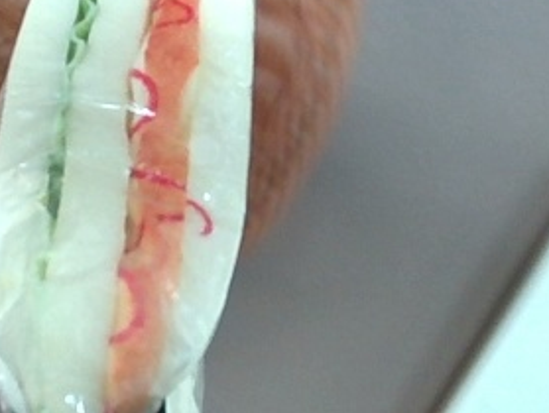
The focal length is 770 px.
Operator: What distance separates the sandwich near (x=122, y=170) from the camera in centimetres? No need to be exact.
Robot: 14 cm or so.
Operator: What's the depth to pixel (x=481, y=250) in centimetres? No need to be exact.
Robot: 35 cm, roughly.
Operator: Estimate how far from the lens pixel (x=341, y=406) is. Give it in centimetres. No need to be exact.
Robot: Looks like 37 cm.
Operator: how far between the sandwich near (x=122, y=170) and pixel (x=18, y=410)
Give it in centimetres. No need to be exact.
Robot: Best guess: 5 cm.
